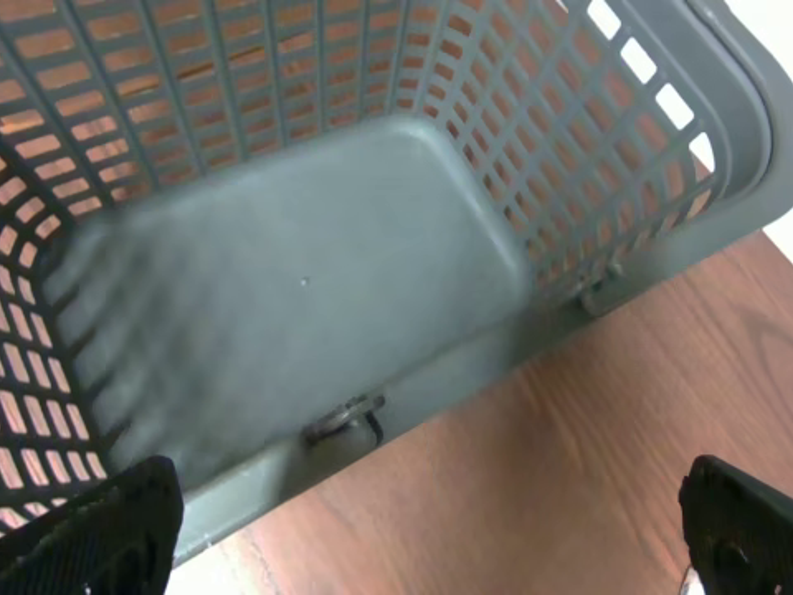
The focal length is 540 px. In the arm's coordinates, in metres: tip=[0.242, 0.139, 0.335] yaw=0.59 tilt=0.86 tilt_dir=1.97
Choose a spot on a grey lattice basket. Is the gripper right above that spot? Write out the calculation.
Grey lattice basket: at (754, 149)
Where the gripper would land: (326, 508)
Offset right in the picture ≈ 0.169 m
Offset up in the picture ≈ 0.152 m
Picture right, in the arm's axes = (cos(yaw), sin(yaw)) = (cos(0.59), sin(0.59)) = (0.831, 0.556)
Picture up, in the arm's axes = (-sin(yaw), cos(yaw)) = (-0.556, 0.831)
Move = offset right × picture right + offset up × picture up = 0.169 × (0.831, 0.556) + 0.152 × (-0.556, 0.831) = (0.056, 0.220) m
Goal = tip + move = (0.242, 0.139) + (0.056, 0.220) = (0.298, 0.359) m
Distance to move = √(0.056² + 0.220²) = 0.227 m
Lined up (within 0.02 m)? 0.227 ≥ 0.02, so no
